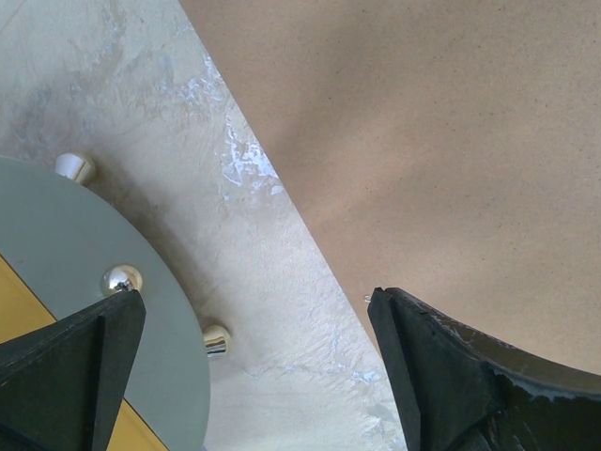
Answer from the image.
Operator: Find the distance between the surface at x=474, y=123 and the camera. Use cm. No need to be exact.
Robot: Looks like 19 cm.
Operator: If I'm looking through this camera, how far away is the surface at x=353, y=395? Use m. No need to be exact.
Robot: Maybe 0.29 m.
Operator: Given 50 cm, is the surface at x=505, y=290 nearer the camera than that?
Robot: Yes
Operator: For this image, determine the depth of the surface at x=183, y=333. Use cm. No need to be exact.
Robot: It's roughly 25 cm from the lens.
